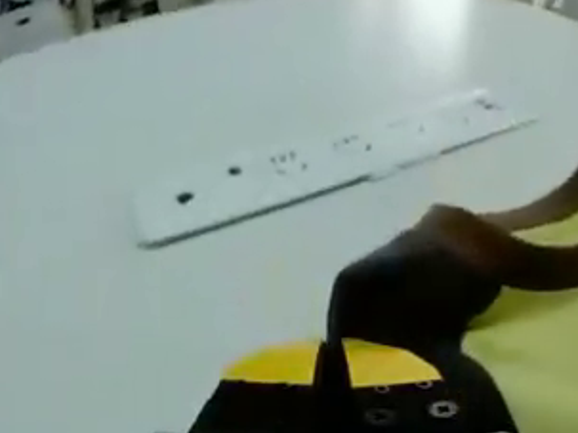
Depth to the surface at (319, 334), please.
Around 14.7 cm.
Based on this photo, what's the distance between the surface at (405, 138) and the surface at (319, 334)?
15.3 cm or so.
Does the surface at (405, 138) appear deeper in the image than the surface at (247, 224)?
yes
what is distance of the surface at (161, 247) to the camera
That's 19.1 cm.
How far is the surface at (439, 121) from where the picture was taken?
The depth is 26.3 cm.
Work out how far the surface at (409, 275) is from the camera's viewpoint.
It's about 12.7 cm away.
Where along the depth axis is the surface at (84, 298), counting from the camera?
16.7 cm or so.
